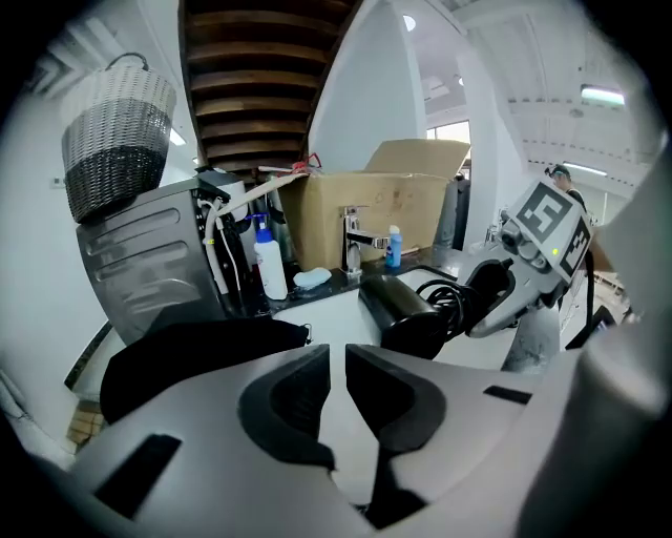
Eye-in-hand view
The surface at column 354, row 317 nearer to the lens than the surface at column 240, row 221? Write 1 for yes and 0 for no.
1
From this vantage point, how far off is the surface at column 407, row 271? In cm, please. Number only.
44.2
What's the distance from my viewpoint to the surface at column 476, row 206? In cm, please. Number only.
113.3
